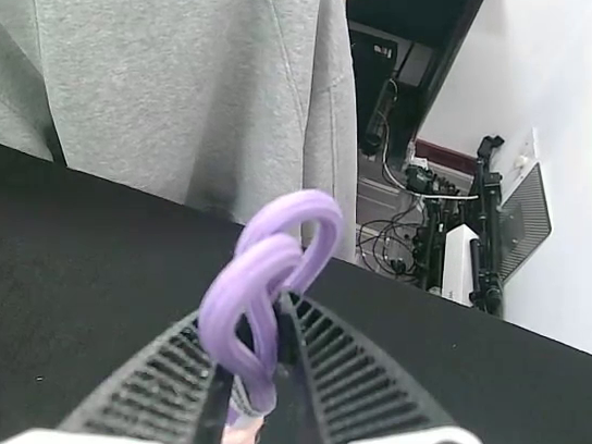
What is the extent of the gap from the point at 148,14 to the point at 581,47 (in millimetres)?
1262

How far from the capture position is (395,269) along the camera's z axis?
5.016ft

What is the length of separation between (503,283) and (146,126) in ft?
3.54

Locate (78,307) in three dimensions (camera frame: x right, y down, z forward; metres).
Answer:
(-0.196, 0.077, 0.448)

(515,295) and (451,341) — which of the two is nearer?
(451,341)

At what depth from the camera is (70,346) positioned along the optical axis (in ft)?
1.39

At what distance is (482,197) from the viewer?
5.004ft

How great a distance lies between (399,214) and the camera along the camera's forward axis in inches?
65.93

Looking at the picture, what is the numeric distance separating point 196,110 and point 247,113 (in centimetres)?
5.7

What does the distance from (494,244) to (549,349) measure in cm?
90.3

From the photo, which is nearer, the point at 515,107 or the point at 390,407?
the point at 390,407

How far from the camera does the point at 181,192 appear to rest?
60.3cm

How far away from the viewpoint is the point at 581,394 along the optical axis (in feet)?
1.55

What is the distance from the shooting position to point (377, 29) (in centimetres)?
176.8

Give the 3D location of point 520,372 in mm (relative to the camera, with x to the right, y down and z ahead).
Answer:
(215, 144, 477)

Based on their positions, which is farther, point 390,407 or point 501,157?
point 501,157

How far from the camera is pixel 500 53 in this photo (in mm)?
1631

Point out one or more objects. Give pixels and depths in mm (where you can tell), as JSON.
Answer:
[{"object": "grey cloth", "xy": [174, 78], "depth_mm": 523}, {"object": "purple zipper cord", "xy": [272, 257]}]
